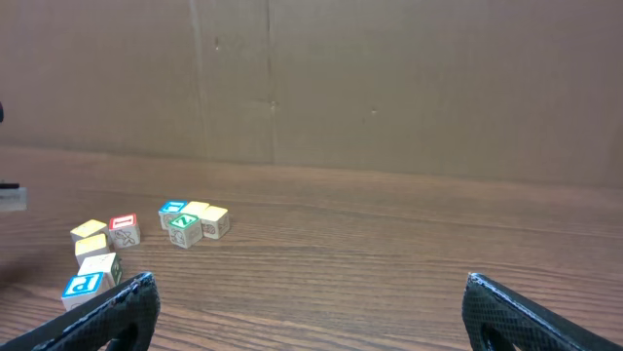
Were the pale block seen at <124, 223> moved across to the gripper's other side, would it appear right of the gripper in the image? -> yes
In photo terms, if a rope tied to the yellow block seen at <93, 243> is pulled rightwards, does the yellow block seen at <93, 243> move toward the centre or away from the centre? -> toward the centre
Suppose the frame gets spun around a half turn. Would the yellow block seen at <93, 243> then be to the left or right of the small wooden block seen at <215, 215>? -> right
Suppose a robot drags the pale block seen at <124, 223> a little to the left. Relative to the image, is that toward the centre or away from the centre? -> away from the centre
